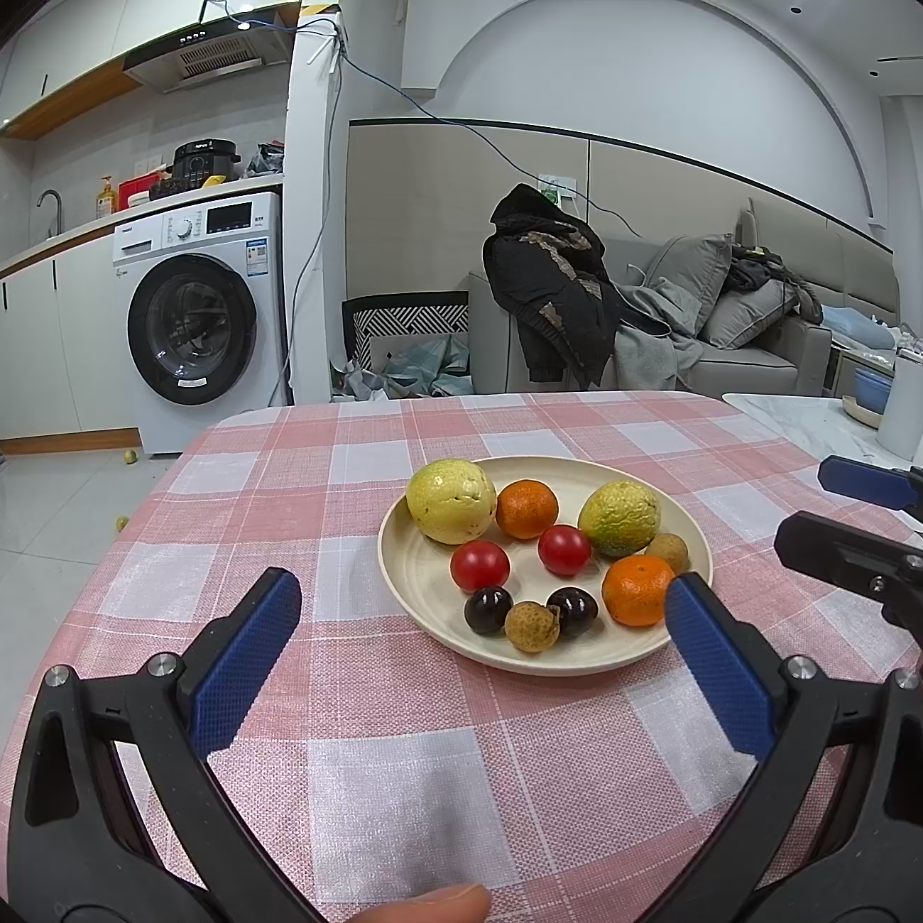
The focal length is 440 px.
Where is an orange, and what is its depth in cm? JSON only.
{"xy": [527, 504], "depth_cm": 31.5}
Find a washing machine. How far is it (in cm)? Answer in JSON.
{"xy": [195, 270], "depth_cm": 119.8}
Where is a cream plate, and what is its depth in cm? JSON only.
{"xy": [416, 565], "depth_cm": 29.5}
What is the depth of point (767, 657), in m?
0.064
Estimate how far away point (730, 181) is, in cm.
196.2
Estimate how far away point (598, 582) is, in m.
0.286
